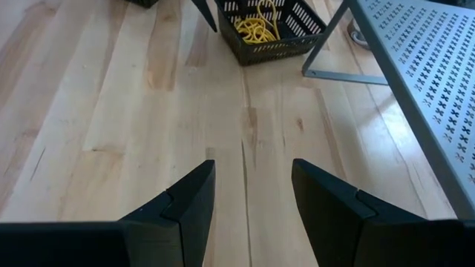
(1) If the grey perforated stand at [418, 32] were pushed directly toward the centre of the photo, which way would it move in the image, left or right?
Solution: left
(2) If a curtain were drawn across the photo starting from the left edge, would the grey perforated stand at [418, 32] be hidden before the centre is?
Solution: no
